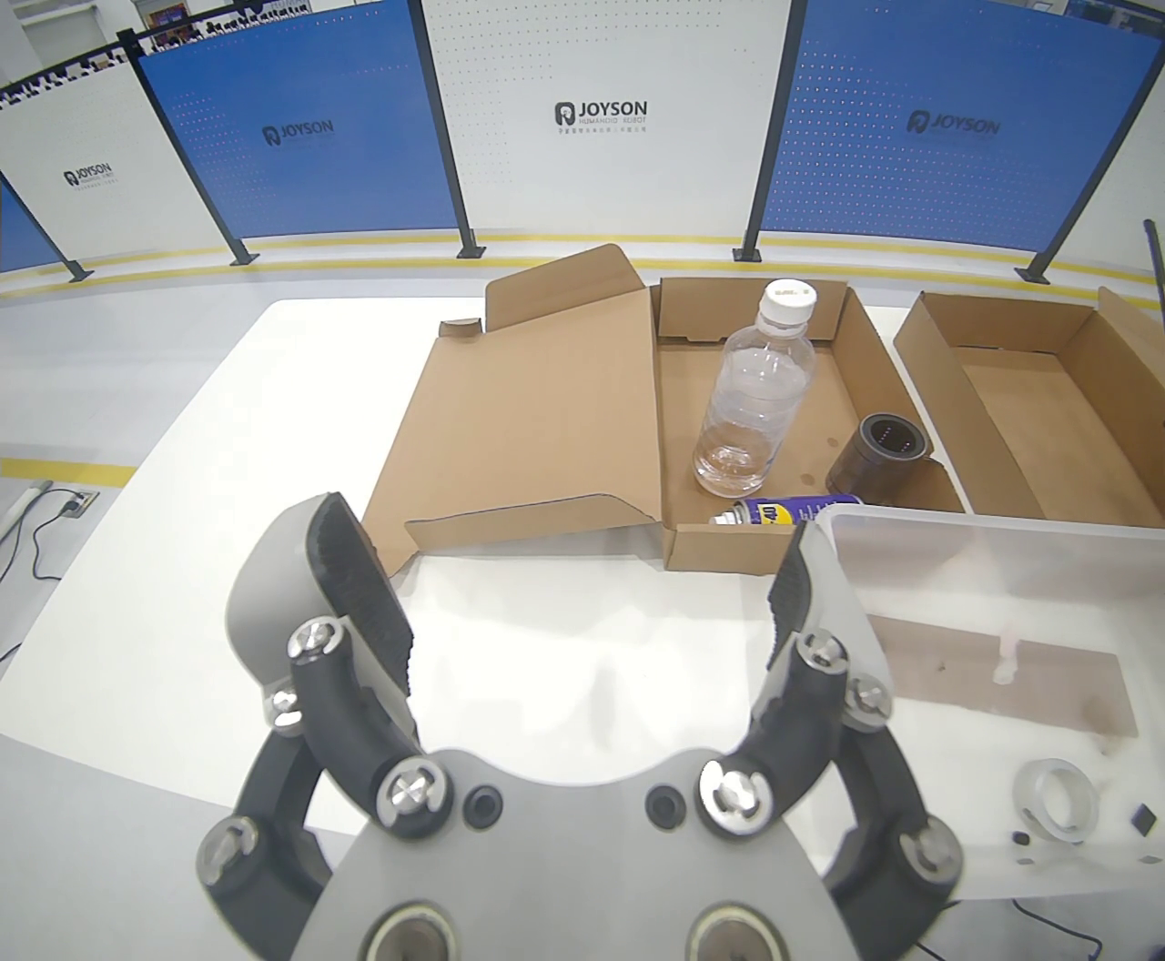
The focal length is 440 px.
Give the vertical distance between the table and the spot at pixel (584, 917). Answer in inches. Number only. 10.3
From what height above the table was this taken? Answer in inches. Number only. 13.1
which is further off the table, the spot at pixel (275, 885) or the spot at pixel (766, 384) spot at pixel (275, 885)
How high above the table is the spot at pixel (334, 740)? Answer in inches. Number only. 10.0
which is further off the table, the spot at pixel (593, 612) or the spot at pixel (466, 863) spot at pixel (466, 863)
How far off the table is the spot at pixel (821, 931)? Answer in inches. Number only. 10.3
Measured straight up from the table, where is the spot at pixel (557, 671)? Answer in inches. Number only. 0.0
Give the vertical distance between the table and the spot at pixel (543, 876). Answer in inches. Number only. 10.3
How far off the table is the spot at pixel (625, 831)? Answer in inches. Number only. 10.2
